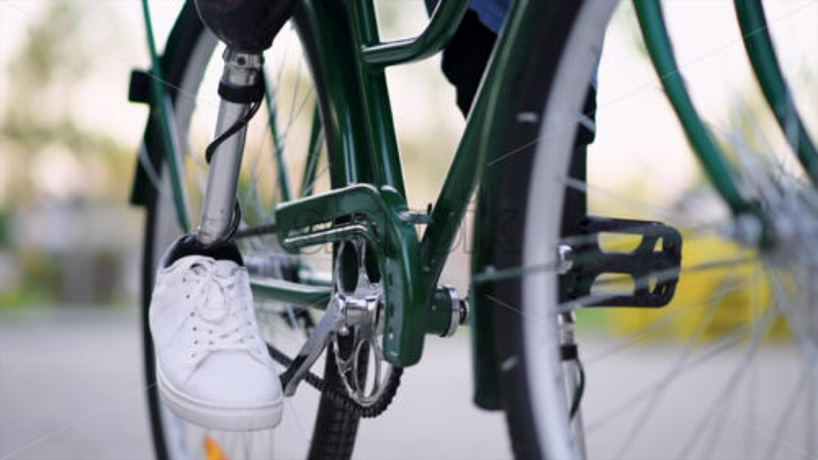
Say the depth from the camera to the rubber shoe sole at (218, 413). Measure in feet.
4.8ft
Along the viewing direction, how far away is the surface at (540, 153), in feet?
4.0ft
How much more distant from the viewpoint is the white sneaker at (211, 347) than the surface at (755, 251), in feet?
1.0ft
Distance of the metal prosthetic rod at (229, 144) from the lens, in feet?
5.0ft
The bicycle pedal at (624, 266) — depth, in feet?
4.4ft
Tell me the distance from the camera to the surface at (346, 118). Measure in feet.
5.2ft
